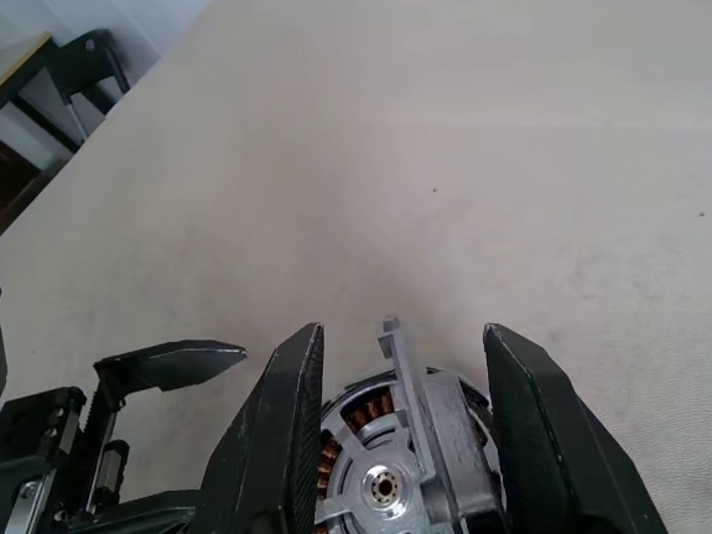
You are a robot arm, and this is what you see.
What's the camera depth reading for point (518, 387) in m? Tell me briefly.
The camera is 0.081 metres from point (518, 387).
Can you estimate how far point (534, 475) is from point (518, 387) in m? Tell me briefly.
It's about 0.014 metres.
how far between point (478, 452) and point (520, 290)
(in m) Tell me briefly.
Somewhere around 0.142 metres.
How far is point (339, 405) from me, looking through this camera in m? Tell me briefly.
It's 0.144 metres away.
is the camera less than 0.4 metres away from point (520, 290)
yep
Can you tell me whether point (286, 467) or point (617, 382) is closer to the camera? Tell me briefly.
It's point (286, 467).
